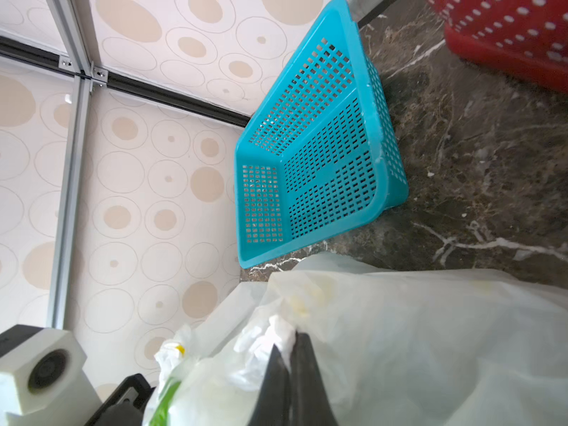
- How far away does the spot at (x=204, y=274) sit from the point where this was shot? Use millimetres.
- about 755 millimetres
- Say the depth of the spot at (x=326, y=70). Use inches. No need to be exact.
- about 14 inches
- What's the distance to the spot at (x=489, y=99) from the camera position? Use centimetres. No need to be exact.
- about 23 centimetres
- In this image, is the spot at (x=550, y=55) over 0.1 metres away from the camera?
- yep
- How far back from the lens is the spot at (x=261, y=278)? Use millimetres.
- about 614 millimetres
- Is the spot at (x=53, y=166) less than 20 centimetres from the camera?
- nope
